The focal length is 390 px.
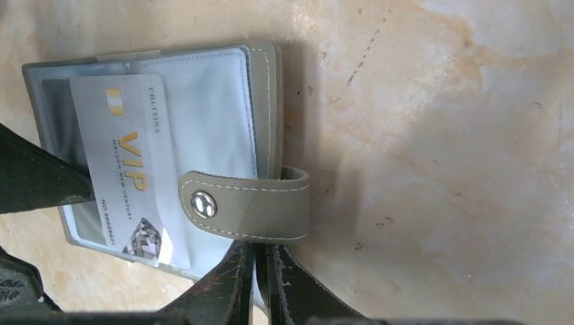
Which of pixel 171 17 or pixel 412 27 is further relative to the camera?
pixel 171 17

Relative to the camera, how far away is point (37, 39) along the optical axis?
8.02 inches

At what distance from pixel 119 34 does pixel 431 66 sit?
13.2cm

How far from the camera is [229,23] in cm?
14.1

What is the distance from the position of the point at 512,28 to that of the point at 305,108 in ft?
0.203

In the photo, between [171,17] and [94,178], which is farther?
[94,178]

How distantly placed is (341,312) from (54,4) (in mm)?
199

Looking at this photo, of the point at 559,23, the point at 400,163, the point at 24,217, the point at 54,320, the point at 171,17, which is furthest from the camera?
the point at 24,217

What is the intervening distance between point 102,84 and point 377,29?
115 millimetres

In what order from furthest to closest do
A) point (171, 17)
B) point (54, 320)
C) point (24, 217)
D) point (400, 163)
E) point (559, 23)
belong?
point (24, 217) → point (171, 17) → point (400, 163) → point (559, 23) → point (54, 320)

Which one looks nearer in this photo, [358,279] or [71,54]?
[358,279]

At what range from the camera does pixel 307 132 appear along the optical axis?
135 mm

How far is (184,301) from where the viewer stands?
79mm

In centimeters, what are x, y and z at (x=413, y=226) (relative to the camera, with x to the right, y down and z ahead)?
(4.0, 2.0, 12.4)

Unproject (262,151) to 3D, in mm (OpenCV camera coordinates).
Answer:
(-8, -4, 130)

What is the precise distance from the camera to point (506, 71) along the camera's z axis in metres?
0.102

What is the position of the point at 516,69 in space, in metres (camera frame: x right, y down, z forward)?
(0.057, -0.023, 0.101)

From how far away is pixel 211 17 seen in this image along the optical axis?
145 millimetres

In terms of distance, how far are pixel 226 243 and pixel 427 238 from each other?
7.5cm

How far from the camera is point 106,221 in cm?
19.0

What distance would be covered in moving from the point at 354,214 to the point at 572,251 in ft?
0.198

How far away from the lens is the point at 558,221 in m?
0.104

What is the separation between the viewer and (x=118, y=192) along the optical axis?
0.178m
